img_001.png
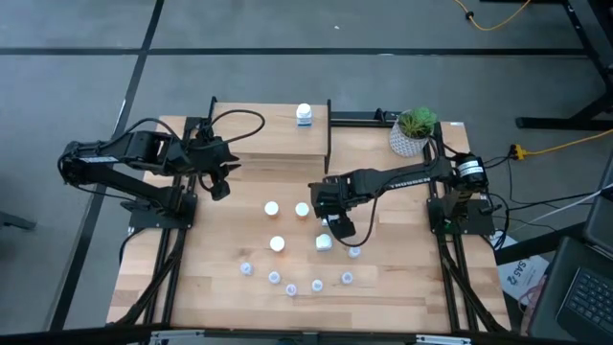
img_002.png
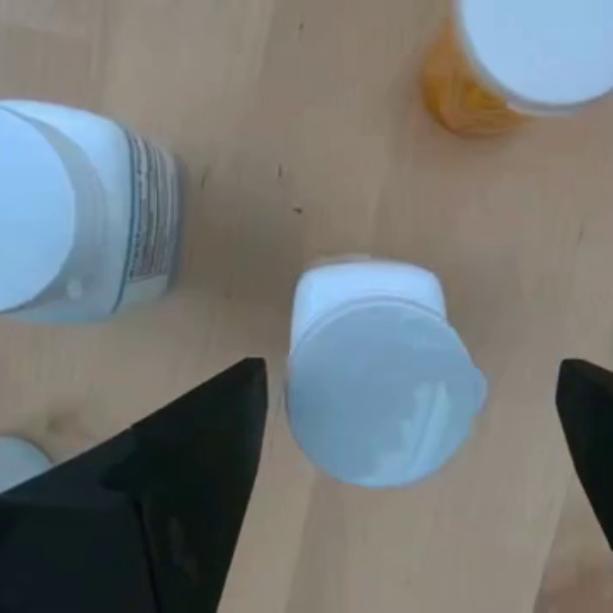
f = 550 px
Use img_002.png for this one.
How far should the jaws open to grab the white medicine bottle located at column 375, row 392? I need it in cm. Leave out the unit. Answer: 4
